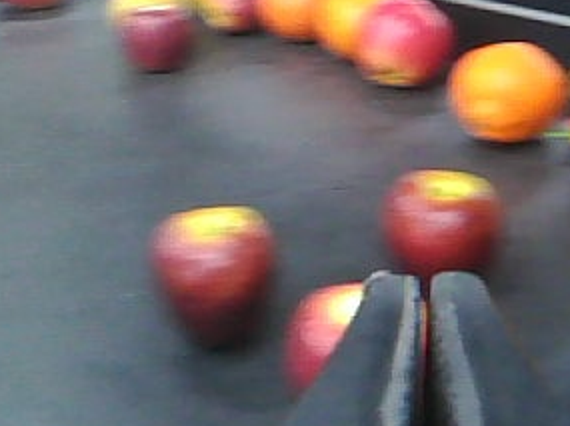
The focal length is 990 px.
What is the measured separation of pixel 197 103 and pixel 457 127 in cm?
27.2

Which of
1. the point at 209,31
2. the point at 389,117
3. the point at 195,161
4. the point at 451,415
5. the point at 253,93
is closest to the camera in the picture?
the point at 451,415

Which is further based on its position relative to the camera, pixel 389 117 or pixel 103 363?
pixel 389 117

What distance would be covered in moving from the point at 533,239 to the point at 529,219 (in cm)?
3.2

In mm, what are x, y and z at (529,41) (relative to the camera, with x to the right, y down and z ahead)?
(257, -181, 1020)

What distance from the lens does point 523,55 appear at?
0.848 metres

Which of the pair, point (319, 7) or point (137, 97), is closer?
point (137, 97)

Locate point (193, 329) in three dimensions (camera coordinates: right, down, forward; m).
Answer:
(-0.053, 0.067, 0.609)

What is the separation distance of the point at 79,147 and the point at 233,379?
0.400 meters

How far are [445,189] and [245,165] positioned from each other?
0.925 ft

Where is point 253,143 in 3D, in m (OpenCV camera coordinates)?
(-0.030, -0.064, 0.918)

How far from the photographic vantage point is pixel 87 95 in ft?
3.473

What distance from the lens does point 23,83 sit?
1.101 m

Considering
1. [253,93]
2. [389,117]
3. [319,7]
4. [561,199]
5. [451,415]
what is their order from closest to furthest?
[451,415]
[561,199]
[389,117]
[253,93]
[319,7]

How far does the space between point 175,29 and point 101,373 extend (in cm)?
56.1

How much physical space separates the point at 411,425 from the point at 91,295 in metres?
0.615

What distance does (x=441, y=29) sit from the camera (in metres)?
0.998

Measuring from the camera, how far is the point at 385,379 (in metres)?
0.096

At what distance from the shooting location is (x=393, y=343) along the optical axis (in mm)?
105

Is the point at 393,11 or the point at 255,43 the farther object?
the point at 255,43

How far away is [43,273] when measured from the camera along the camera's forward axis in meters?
0.725

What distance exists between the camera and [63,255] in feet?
2.454

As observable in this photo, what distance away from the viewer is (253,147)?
908 millimetres
